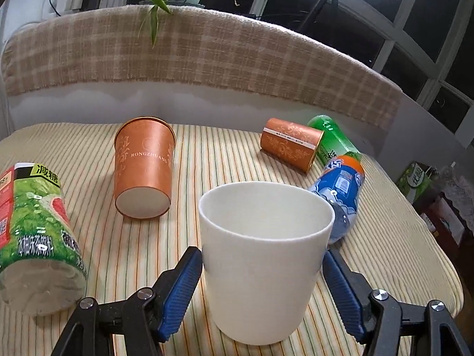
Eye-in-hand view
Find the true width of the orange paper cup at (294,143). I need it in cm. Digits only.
5.9

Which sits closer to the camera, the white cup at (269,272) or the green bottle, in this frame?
white cup

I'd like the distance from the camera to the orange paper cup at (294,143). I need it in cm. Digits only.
29.6

